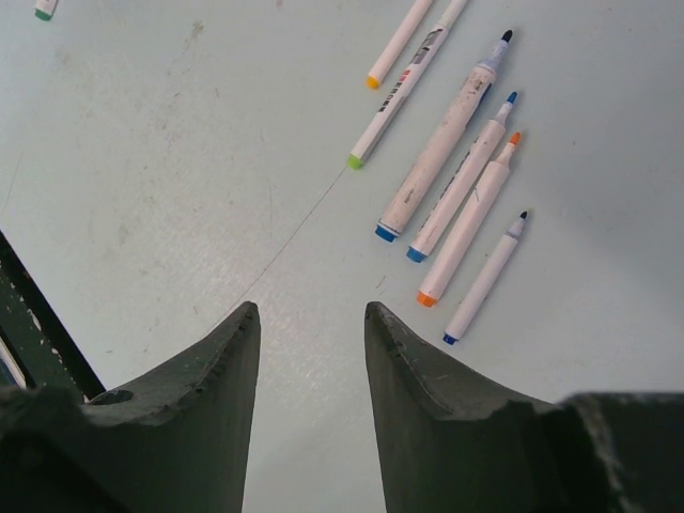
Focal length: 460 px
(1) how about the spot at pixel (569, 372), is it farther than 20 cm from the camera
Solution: Yes.
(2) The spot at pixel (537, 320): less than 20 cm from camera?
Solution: No.
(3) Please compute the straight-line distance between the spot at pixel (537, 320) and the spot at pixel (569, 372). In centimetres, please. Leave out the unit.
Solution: 3.3
